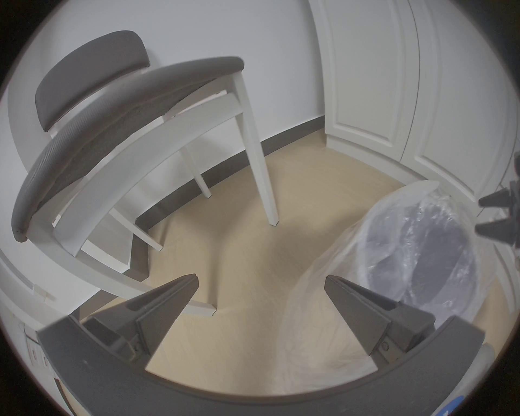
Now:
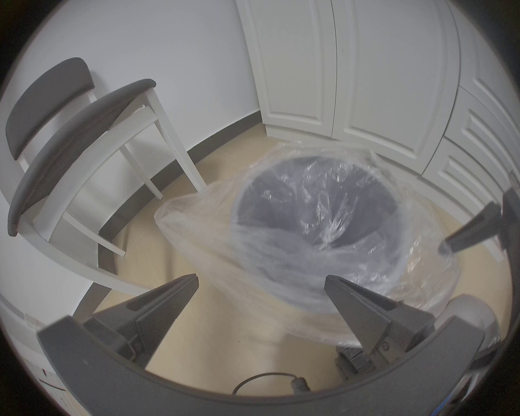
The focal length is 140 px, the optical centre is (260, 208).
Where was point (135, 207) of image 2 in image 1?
[179, 199]
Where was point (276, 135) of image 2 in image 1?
[337, 148]
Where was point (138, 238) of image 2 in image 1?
[179, 234]
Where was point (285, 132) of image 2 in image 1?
[348, 146]
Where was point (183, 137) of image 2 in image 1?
[240, 135]
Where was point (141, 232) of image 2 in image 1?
[184, 228]
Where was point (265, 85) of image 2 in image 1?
[336, 94]
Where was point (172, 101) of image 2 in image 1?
hidden
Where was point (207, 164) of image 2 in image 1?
hidden
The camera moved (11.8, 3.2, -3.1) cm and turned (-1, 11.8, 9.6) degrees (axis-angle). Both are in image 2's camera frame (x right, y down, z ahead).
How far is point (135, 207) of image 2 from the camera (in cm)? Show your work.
Match in image 1: (179, 199)
Lens distortion: too large to triangulate
Estimated depth ≈ 56.9 cm
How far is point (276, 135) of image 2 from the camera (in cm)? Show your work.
Match in image 1: (337, 148)
Lens distortion: too large to triangulate
Estimated depth ≈ 74.9 cm
